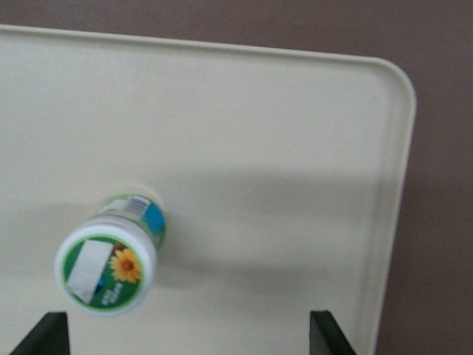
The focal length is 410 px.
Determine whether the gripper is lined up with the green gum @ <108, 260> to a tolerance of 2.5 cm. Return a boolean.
false
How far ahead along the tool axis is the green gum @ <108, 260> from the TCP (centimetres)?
about 6.9 cm
